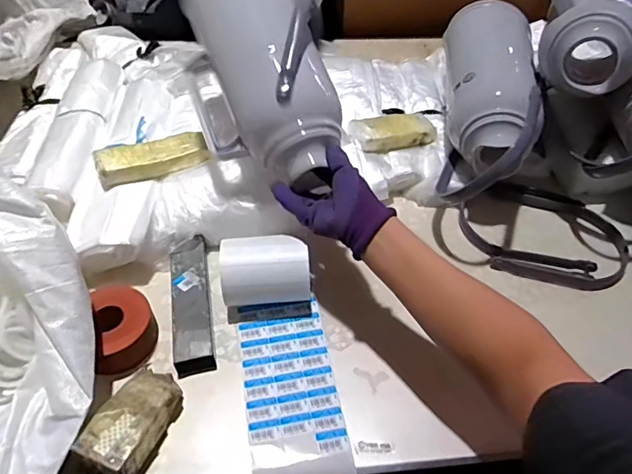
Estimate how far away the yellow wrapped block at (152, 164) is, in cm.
72.9
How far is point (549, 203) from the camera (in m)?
0.738
